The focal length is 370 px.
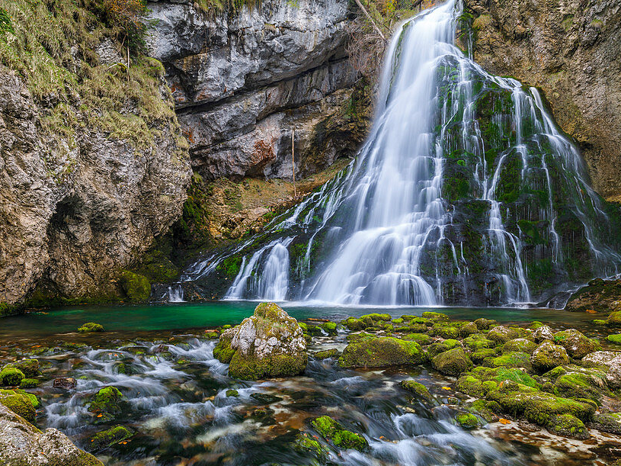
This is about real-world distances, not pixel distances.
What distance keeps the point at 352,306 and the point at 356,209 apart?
21.0ft

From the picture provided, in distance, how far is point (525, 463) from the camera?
10.8ft

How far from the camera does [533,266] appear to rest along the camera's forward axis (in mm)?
13034

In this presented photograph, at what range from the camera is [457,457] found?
357 centimetres

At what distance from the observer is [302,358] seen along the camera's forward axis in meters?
5.88

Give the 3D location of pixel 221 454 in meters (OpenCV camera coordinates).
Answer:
(-0.88, 2.22, 3.64)

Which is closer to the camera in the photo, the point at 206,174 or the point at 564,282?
the point at 564,282

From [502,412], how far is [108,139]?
14456mm

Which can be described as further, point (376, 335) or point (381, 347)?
point (376, 335)

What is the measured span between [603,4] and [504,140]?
7.89 m

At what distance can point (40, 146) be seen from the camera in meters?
11.2

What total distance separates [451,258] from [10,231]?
45.1 ft

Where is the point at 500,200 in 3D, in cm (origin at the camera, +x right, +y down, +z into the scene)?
(782, -128, 1484)

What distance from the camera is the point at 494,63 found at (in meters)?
22.3

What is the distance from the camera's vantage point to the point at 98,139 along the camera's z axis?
13.4 meters

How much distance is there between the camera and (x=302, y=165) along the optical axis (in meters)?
24.7

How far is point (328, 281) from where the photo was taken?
1508 cm

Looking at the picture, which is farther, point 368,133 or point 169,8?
point 368,133

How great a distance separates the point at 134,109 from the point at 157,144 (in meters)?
1.49

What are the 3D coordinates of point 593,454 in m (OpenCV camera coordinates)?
(2.71, 2.12, 3.28)

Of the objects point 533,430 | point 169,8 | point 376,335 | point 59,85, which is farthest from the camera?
point 169,8

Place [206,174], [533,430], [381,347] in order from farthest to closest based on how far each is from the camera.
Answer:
[206,174], [381,347], [533,430]

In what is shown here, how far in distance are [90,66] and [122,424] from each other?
14.0m
